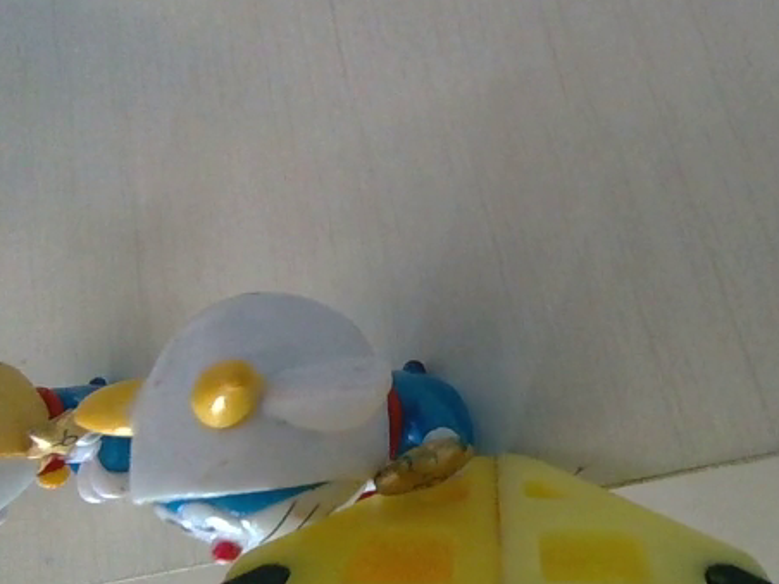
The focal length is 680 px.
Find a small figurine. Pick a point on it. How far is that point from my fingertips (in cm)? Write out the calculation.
Where the fingertips would meet: pixel (497, 491), depth ≈ 9.4 cm
Small figurine: pixel (267, 412), depth ≈ 7.4 cm
Ahead = object depth - fingertip depth = 7.4 - 9.4 = -2.0 cm
Right of the fingertips ≈ -2.5 cm
Down from the fingertips ≈ -1.6 cm
Straight-line distance = √(ahead² + right² + down²) = √((-2.0)² + (-2.5)² + (-1.6)²) = 3.6 cm
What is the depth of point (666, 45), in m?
0.090
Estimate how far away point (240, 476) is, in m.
0.072
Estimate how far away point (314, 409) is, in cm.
7.4
